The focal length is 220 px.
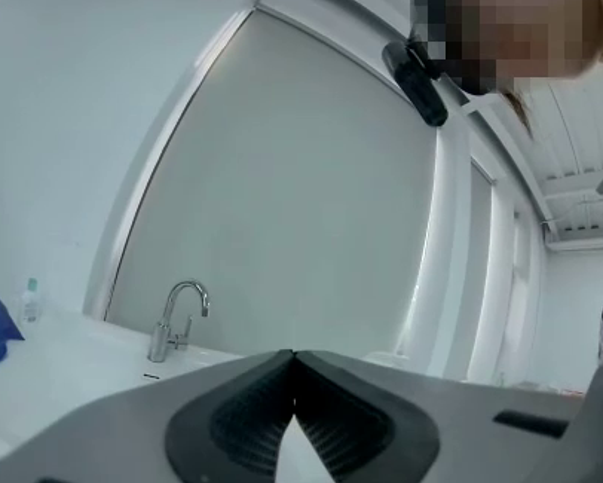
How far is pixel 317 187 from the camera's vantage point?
3.407 feet

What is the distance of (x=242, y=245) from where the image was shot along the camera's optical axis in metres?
0.875

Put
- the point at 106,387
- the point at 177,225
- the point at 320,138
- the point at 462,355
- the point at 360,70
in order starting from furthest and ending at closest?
the point at 462,355 → the point at 360,70 → the point at 320,138 → the point at 177,225 → the point at 106,387

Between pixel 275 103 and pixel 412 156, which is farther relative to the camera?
pixel 412 156

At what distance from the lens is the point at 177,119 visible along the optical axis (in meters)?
0.785

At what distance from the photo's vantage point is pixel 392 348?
3.947ft

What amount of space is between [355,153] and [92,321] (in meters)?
1.336

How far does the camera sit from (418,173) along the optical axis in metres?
1.381

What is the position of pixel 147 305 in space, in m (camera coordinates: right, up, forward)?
(-0.563, -0.235, 0.704)

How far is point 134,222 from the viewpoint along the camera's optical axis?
0.708 m

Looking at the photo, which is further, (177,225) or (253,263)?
(253,263)

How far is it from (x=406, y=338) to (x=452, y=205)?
0.894m

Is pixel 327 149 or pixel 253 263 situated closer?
pixel 253 263

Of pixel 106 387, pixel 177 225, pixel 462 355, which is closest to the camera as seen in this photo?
pixel 106 387

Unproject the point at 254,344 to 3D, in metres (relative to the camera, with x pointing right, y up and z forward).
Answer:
(-0.191, -0.425, 0.863)

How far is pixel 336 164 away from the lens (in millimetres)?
1097

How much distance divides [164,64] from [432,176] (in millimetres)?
1683

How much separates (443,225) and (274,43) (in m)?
1.488

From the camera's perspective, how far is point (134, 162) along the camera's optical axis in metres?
0.597

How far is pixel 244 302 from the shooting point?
0.860 metres

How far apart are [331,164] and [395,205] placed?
0.472 meters

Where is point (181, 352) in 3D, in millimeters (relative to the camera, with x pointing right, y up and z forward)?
(-356, -335, 578)

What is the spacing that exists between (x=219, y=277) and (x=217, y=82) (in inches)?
34.63
